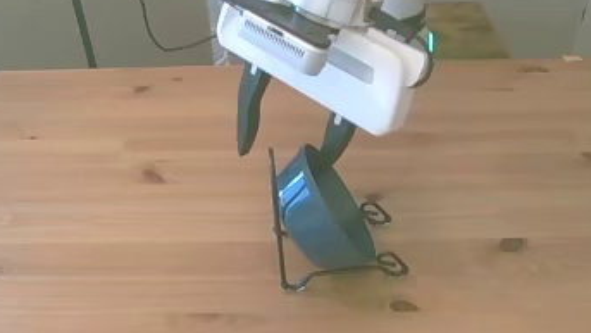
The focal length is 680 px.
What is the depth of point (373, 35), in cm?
56.5
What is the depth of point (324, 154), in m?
0.615
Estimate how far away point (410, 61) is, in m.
0.555
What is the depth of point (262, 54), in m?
0.623
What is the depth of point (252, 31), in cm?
62.5
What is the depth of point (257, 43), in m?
0.625
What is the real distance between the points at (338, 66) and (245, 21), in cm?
10.6
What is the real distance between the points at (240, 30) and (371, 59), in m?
0.140
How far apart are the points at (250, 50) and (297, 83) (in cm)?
5.8
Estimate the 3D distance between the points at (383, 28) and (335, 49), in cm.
4.5
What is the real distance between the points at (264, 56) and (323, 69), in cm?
6.4
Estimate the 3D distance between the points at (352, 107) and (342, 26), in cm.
6.9
